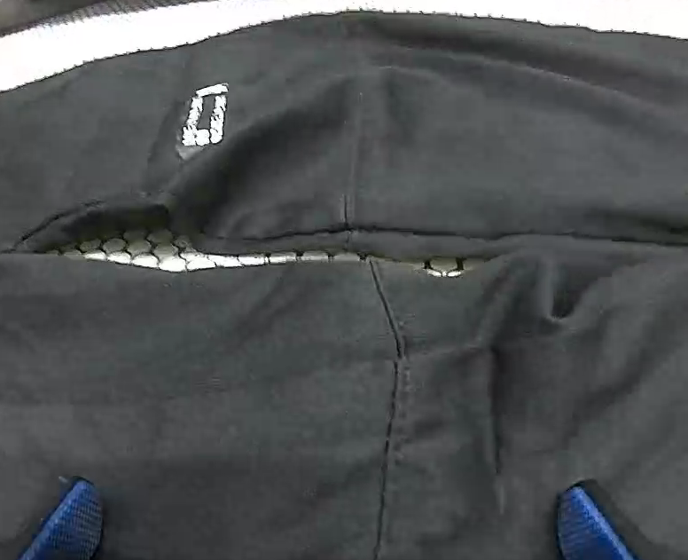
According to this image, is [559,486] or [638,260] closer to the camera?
[559,486]

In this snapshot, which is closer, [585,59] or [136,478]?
[136,478]

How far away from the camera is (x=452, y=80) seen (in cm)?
26.7

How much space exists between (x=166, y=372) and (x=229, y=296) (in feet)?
0.09

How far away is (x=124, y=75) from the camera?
293mm

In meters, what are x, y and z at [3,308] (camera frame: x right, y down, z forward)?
(-0.110, 0.007, 0.154)

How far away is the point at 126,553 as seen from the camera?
0.10 metres

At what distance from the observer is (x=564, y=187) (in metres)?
0.20

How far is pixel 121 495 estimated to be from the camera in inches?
4.51

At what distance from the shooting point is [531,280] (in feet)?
0.49

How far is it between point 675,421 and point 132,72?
12.56 inches

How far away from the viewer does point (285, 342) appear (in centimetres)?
14.3

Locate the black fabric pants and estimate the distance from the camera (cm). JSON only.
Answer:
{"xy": [432, 388], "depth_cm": 13.0}

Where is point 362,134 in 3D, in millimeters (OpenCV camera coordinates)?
(8, -64, 234)

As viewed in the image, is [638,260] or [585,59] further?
[585,59]

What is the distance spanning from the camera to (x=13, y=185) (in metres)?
0.23

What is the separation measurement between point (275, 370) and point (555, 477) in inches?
2.90

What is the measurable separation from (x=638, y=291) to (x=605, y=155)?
101mm
